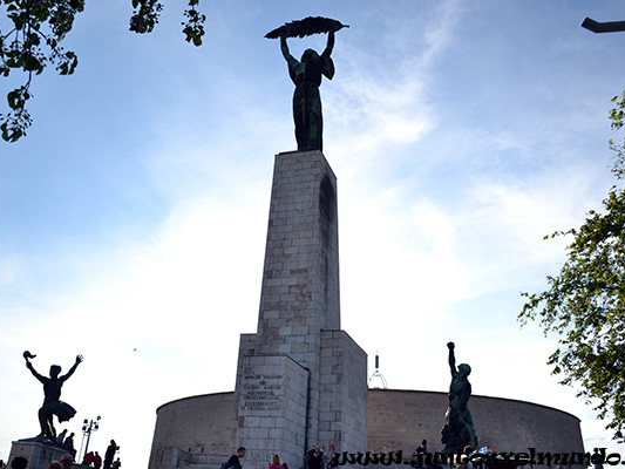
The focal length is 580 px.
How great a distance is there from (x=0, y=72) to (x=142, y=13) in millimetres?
1874

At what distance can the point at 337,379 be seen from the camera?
17.5 metres

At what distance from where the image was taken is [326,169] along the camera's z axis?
20.9 meters

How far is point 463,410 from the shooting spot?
1589 centimetres

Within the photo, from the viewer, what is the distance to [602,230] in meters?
16.2

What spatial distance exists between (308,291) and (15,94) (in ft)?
39.6

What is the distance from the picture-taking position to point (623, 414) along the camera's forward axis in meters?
15.2

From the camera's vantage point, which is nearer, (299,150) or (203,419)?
(299,150)

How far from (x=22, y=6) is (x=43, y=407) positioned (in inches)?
538

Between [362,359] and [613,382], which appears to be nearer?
[613,382]

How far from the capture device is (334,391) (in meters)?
17.4

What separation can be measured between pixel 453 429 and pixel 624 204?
775 centimetres

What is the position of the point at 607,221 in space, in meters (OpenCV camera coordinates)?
(8.18, -0.37, 16.11)

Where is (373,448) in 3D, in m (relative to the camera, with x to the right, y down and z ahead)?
(2.51, 8.83, 23.87)

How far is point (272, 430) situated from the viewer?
14841mm

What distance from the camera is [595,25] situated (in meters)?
5.41

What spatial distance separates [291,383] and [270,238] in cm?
540

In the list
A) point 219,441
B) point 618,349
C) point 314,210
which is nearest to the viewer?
point 618,349

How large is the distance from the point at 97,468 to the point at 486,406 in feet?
53.0

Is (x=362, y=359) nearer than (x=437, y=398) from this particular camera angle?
Yes

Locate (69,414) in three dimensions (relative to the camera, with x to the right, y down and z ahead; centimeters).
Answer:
(-735, 545, 1742)

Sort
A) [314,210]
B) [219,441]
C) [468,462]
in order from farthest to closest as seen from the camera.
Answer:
[219,441] > [314,210] > [468,462]

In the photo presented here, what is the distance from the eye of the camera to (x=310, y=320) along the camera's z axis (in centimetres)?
1770
